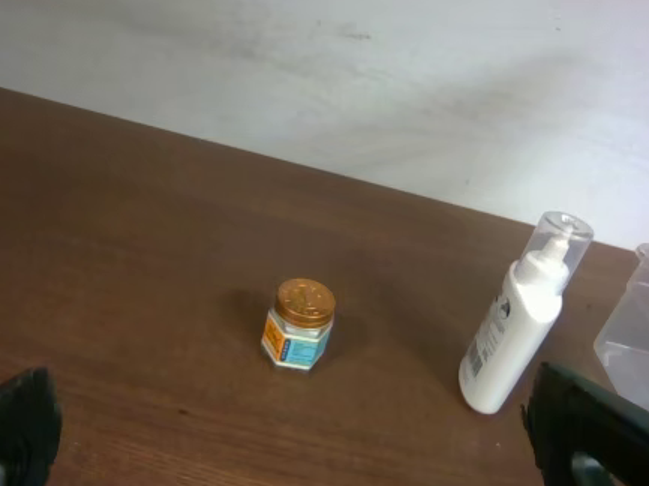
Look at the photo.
Would the claim 'the white bottle at pixel x=525, y=309 sits to the left of the small gold-lidded jar at pixel x=299, y=324 from the camera's view' be accurate?
(A) yes (B) no
B
A vertical partition drawn in the image halfway between the small gold-lidded jar at pixel x=299, y=324 and the white bottle at pixel x=525, y=309 splits the picture in two. Which part holds the small gold-lidded jar at pixel x=299, y=324: left or right?
(A) right (B) left
B
